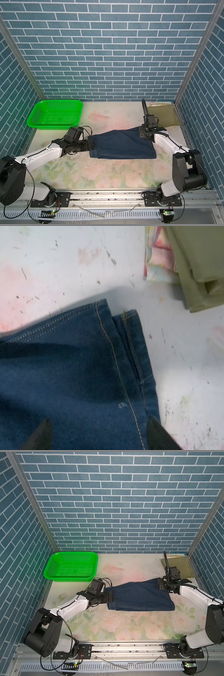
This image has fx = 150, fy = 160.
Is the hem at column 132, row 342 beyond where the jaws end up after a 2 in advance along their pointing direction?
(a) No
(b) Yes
b

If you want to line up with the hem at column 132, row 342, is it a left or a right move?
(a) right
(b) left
a

